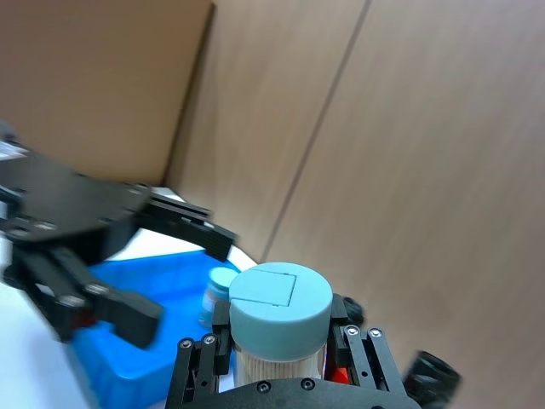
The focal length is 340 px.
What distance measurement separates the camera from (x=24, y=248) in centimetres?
13.3

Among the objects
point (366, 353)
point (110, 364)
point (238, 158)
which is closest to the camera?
point (366, 353)

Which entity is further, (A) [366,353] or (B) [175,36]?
(B) [175,36]

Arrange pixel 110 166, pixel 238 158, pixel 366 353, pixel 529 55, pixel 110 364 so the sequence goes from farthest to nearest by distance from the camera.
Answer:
pixel 110 166 > pixel 238 158 > pixel 529 55 > pixel 110 364 > pixel 366 353

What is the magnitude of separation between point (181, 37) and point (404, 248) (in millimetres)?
663

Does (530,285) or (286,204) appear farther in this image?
(286,204)

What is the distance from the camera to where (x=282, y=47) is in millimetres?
664

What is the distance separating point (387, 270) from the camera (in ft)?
1.788

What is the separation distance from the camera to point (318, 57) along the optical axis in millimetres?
614

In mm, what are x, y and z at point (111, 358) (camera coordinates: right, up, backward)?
(-148, -143, -310)

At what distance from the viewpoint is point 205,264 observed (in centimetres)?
55.6

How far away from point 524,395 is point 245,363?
48.6cm

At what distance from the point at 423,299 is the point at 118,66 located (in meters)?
0.737

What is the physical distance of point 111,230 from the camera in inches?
6.38

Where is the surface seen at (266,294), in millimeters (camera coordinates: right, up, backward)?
(-2, -38, -141)

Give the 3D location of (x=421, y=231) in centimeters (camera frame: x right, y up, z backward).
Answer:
(23.1, -4.0, -51.0)

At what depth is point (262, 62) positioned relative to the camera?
0.698 meters

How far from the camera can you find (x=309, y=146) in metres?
0.634

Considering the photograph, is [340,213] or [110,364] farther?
[340,213]

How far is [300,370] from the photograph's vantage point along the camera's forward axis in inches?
5.37

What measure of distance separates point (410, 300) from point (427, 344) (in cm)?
6.8

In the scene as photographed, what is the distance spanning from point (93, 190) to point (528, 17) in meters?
0.540

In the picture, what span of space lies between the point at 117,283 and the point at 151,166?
497 mm
